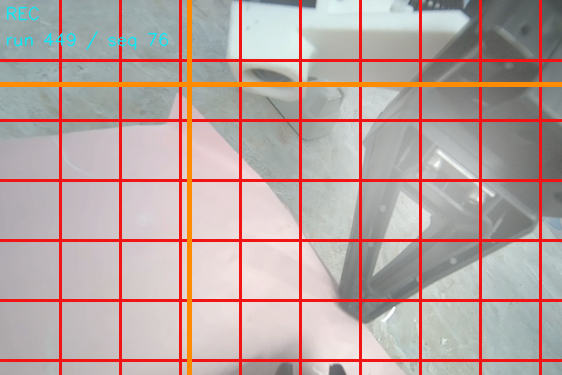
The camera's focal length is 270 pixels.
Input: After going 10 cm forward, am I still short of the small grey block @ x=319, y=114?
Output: Yep
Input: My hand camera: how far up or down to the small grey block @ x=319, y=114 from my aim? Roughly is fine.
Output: 6 cm up
